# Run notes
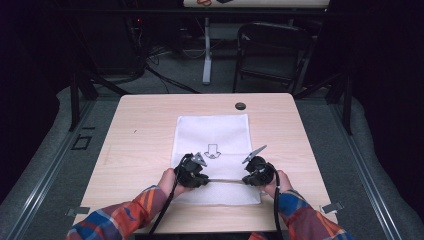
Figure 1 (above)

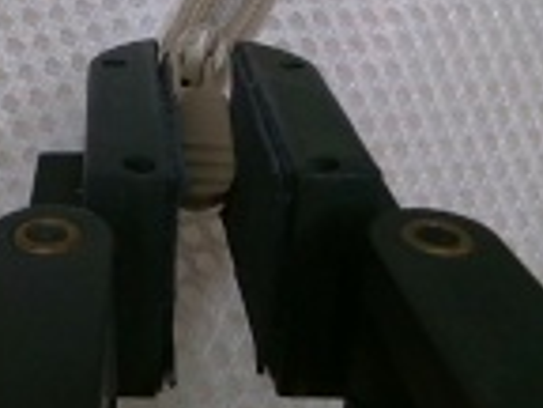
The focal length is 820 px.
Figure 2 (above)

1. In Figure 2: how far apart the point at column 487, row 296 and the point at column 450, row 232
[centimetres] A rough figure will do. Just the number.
1
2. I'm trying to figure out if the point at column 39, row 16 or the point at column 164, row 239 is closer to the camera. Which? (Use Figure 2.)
point at column 164, row 239
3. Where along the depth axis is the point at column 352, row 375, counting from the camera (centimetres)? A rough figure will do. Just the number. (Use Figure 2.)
8
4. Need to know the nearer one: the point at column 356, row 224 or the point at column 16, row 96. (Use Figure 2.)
point at column 356, row 224
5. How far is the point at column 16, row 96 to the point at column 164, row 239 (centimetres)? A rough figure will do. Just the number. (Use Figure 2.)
6
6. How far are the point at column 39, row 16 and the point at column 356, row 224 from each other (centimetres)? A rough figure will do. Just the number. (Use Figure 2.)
7
